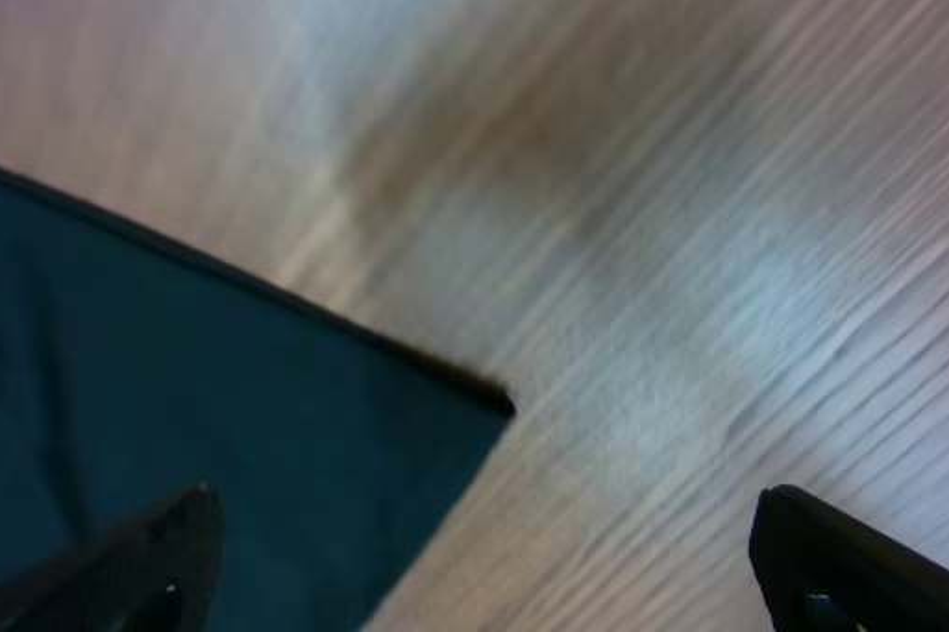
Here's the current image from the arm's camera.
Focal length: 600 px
how far forward must the claw go to be level with the dark fabric near (119, 374)
I need it in cm.
10.9 cm.
Lateral offset direction of the dark fabric near (119, 374) relative to the TCP: left or right?
Left.
